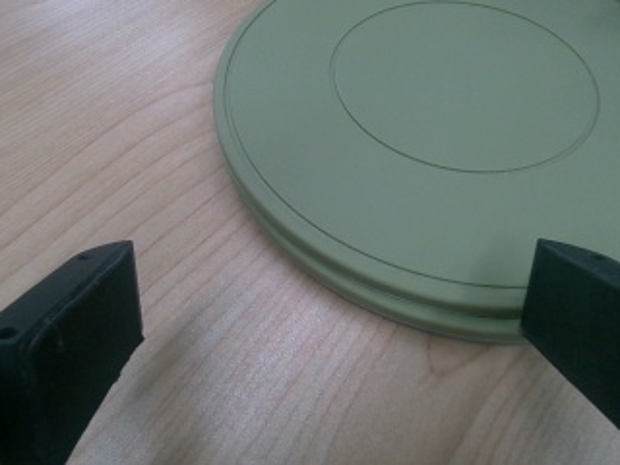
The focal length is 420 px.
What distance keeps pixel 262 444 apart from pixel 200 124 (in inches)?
4.16

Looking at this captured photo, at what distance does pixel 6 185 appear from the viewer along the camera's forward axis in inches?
5.26

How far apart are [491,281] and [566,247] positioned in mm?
17

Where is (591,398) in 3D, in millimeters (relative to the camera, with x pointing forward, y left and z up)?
(76, -49, -29)

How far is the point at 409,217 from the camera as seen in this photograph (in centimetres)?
10.0

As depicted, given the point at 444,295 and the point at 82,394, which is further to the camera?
the point at 444,295

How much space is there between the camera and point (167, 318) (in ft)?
0.365

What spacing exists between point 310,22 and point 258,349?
0.381 ft

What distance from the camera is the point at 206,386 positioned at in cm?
10.3

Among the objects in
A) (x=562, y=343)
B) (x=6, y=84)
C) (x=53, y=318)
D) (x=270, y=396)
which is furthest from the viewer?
(x=6, y=84)

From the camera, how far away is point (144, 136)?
14.5 centimetres

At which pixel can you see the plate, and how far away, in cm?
[415, 146], 11.1 cm

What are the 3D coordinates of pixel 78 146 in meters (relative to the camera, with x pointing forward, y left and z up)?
(0.143, 0.082, 0.030)

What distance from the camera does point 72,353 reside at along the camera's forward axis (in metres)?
0.063

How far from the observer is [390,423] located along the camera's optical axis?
0.327 ft

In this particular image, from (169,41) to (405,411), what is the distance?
164 mm

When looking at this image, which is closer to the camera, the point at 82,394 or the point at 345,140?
the point at 82,394

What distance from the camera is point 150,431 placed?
0.319ft
